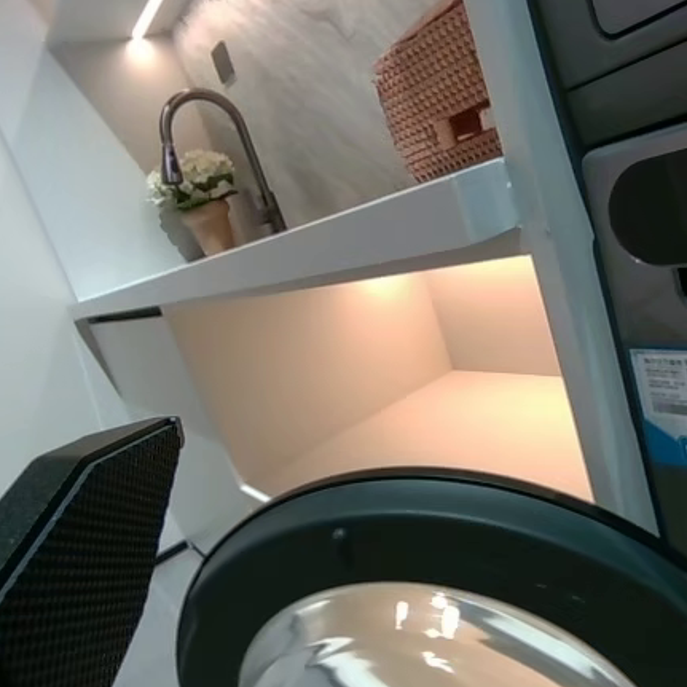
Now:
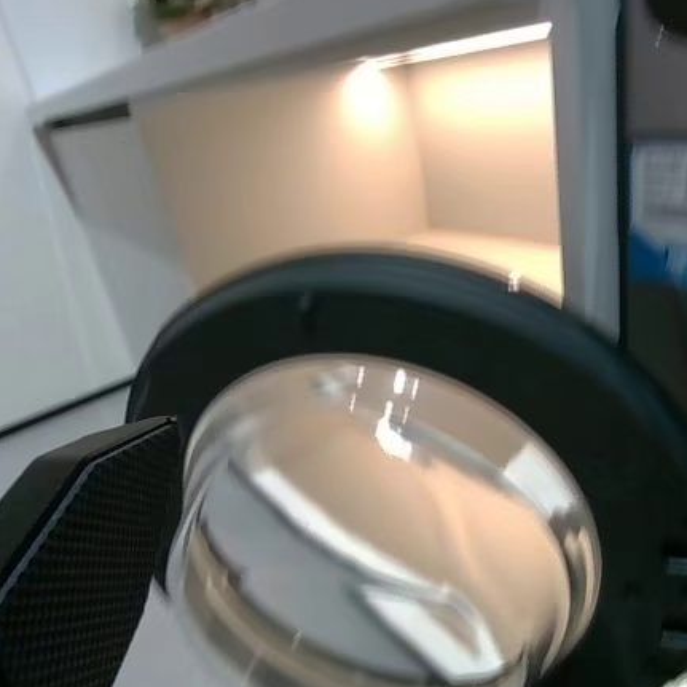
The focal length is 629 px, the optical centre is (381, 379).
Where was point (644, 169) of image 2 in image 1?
[645, 372]
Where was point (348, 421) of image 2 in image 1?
[398, 644]
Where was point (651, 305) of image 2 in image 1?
[680, 493]
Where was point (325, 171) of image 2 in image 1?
[346, 336]
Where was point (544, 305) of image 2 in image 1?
[573, 513]
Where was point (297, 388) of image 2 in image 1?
[341, 615]
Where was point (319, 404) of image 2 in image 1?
[368, 628]
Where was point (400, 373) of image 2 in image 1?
[441, 598]
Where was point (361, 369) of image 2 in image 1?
[402, 595]
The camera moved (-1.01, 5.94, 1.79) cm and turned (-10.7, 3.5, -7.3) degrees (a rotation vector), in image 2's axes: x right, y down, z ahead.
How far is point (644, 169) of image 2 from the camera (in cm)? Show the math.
Same point in image 1: (645, 372)
Lens distortion: small
Corrected for the turn = (645, 372) rotated by (10.7, -3.5, 7.3) degrees = (611, 286)
Parallax in y = 286 - 169 = 117 px
Pixels from centre = 286 - 379 = -93 px
Depth = (focal length * move down - pixels from centre * move ahead) / parallax = (629 * 5.94 - (-93) * 1.79) / 117 = (3736.26 - (-166.47)) / 117 = 3902.73 / 117 = 33.4 cm
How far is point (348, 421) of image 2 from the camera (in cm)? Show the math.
Same point in image 1: (398, 644)
Lens distortion: small
Corrected for the turn = (398, 644) rotated by (10.7, -3.5, 7.3) degrees = (335, 513)
Parallax in y = 513 - 421 = 92 px
Pixels from centre = 513 - 379 = 134 px
Depth = (focal length * move down - pixels from centre * move ahead) / parallax = (629 * 5.94 - 134 * 1.79) / 92 = (3736.26 - 239.86) / 92 = 3496.4 / 92 = 38.0 cm
